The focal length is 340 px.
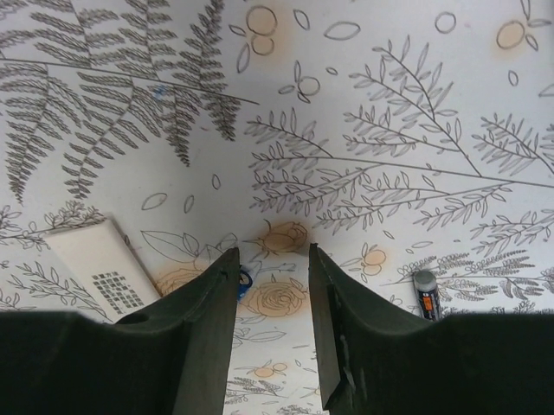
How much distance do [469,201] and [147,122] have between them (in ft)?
0.428

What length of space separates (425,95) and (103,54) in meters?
0.104

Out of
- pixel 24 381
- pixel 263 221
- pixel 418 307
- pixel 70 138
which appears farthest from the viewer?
pixel 418 307

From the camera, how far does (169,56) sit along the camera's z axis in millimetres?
103

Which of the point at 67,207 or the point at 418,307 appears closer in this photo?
the point at 67,207

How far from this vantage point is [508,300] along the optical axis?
18.2 centimetres

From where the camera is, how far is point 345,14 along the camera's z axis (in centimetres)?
10.0

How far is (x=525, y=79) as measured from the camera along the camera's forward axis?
0.114 metres

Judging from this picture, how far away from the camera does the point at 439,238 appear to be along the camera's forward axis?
15.3 centimetres

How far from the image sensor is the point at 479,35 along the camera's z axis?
0.105 metres

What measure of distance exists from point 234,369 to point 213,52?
17.6 centimetres

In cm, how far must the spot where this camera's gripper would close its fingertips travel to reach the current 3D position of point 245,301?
3.6

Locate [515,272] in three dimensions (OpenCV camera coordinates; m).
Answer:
(0.120, 0.031, 0.170)

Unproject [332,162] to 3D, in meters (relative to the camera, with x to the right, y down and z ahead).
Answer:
(0.021, -0.018, 0.128)

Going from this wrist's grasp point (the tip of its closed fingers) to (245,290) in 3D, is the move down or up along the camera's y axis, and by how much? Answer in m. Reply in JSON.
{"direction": "down", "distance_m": 0.019}

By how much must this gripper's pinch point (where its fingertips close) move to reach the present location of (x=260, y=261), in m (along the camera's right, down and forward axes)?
(-0.006, 0.004, 0.005)

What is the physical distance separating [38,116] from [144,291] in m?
0.084

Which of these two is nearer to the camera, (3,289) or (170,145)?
(170,145)

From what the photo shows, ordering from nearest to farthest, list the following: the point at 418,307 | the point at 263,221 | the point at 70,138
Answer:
the point at 70,138
the point at 263,221
the point at 418,307

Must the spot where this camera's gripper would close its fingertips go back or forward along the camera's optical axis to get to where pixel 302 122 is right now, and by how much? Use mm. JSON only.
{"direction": "back", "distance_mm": 31}

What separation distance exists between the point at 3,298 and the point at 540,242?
25.4 cm

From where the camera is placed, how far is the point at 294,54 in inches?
4.15

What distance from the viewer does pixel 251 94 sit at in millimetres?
112

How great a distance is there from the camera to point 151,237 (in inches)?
5.62

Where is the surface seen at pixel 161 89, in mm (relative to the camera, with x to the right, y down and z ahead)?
(-37, -39, 109)

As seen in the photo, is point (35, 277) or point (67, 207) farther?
point (35, 277)
